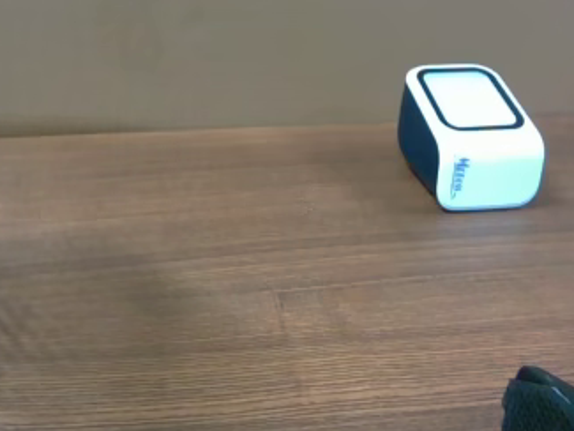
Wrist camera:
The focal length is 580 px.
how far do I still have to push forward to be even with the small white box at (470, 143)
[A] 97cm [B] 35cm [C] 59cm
[B] 35cm
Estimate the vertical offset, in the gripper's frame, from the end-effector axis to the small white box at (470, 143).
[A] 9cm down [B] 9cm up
[A] 9cm down
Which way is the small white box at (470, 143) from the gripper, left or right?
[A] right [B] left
[A] right
